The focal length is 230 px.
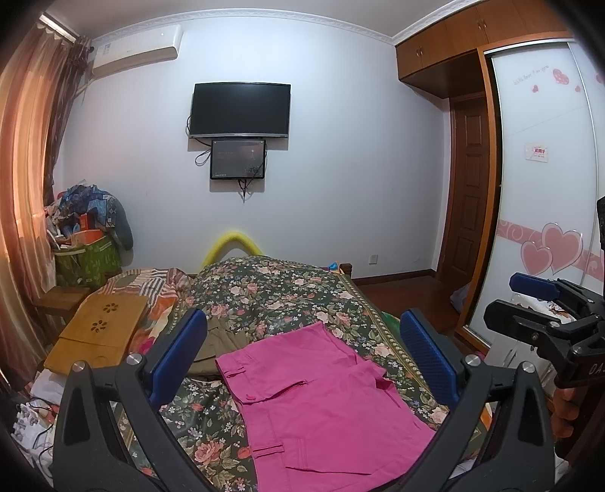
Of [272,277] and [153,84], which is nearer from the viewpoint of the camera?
[272,277]

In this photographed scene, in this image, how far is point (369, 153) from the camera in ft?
5.976

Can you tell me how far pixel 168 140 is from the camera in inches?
54.45

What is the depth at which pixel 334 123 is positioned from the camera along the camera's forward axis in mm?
1675

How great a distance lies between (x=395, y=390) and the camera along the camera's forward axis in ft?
1.280

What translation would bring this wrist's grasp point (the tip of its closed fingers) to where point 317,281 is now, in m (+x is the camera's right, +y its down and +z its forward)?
(0.054, 0.113, 0.784)

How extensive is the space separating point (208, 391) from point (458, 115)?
275.5 centimetres

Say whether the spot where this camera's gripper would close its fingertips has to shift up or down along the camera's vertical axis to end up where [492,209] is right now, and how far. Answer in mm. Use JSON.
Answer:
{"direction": "up", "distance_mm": 240}

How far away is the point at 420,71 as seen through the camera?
1.386 metres

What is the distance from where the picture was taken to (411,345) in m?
0.098

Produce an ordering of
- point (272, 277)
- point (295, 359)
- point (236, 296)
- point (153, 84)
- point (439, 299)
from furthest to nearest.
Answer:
point (439, 299)
point (153, 84)
point (272, 277)
point (236, 296)
point (295, 359)

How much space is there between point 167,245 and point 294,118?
138.1 centimetres

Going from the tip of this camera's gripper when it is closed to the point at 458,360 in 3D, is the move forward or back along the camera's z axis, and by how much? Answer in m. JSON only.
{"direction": "back", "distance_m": 0.063}

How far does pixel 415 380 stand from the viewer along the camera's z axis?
454mm

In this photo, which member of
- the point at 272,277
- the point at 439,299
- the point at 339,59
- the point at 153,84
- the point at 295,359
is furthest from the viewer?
the point at 439,299

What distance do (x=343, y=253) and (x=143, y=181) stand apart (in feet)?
5.773

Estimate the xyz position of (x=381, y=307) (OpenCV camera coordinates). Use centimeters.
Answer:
(62.8, 51.9, 176.6)

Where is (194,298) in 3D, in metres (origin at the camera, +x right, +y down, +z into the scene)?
(-0.420, 0.211, 0.806)

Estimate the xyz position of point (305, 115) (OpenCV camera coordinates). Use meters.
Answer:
(0.013, -0.990, 1.601)

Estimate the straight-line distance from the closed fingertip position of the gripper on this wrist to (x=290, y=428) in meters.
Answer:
0.290

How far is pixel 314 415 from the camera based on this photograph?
30.1 centimetres

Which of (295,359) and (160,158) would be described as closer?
(295,359)

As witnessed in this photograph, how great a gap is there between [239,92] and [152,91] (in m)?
0.730

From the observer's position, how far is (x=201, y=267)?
170.3 cm

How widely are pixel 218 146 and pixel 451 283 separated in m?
2.483

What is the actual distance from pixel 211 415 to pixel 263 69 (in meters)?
1.998
